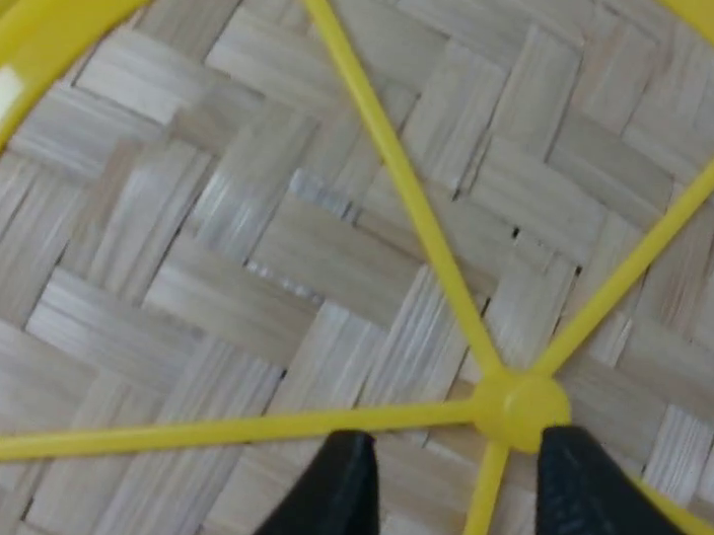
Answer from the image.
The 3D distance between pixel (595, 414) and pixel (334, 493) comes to 12.6cm.
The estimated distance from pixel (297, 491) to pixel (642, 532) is 3.5cm.
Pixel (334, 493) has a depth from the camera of 9.6cm.
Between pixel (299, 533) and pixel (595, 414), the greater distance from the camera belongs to pixel (595, 414).
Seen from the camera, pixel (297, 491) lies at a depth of 9.7cm.
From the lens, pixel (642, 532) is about 8.6cm away.
